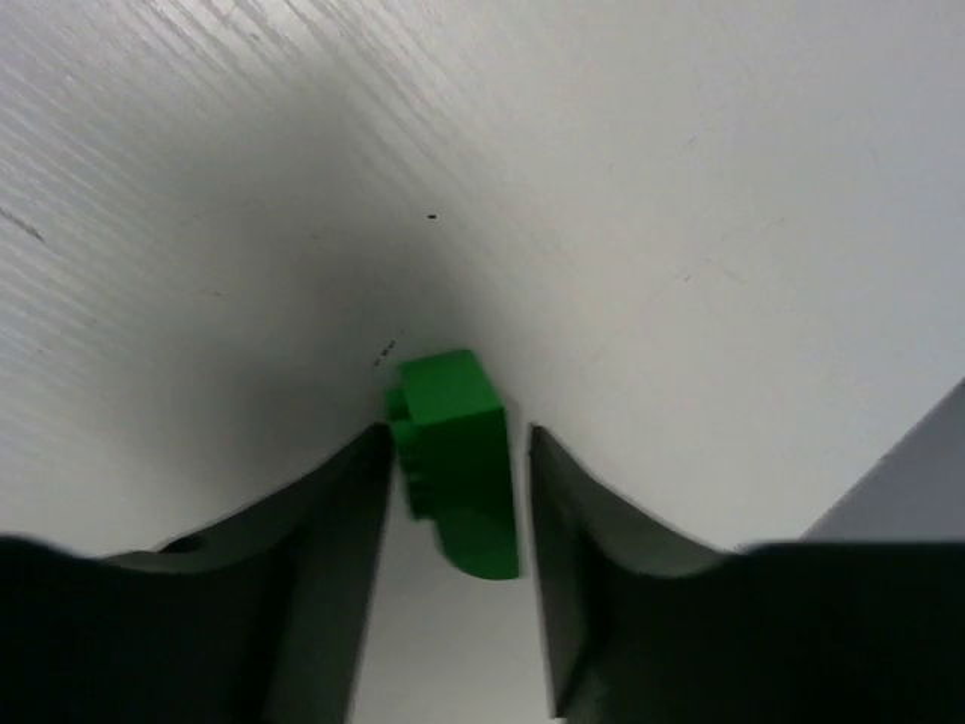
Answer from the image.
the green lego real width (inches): 0.9
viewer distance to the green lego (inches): 4.7
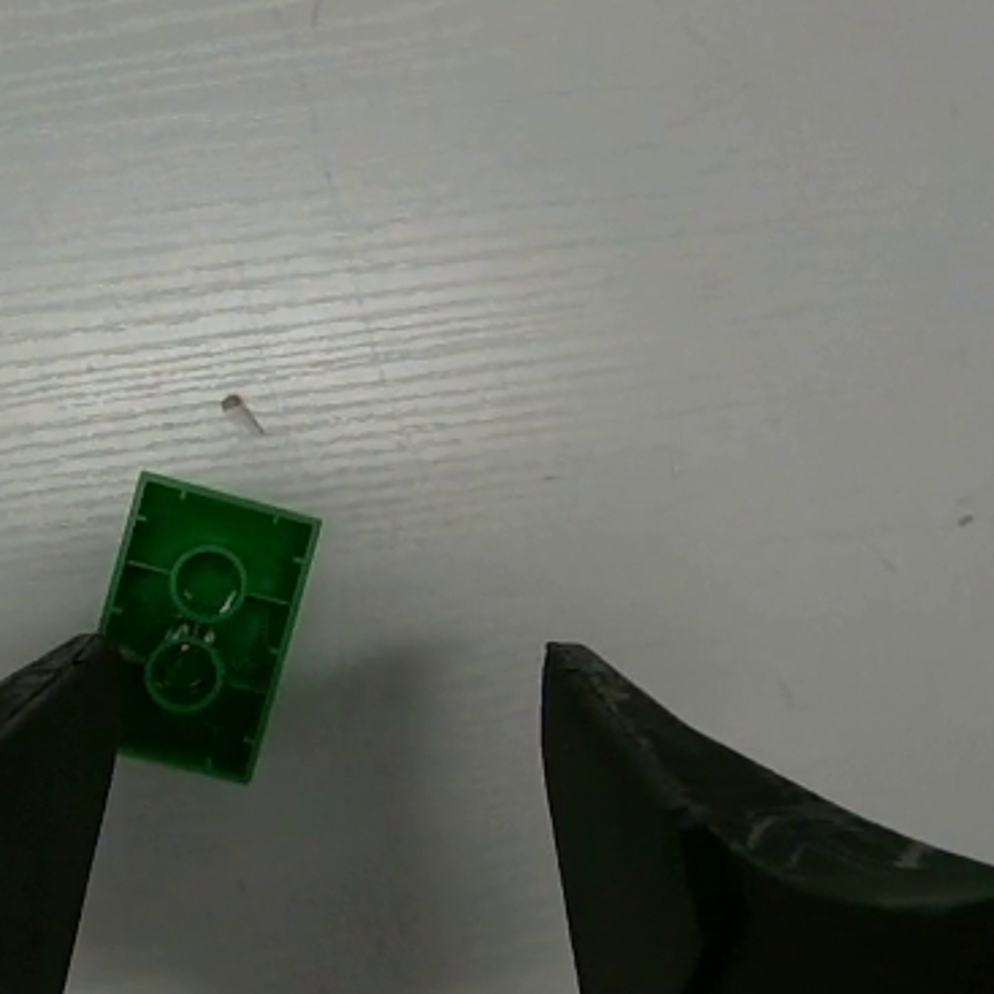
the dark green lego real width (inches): 1.2
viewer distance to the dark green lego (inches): 7.2
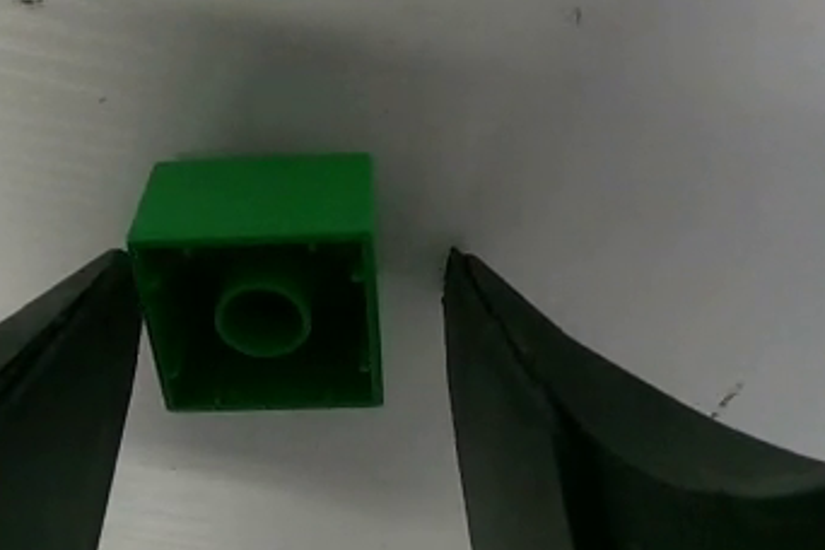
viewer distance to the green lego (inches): 5.1
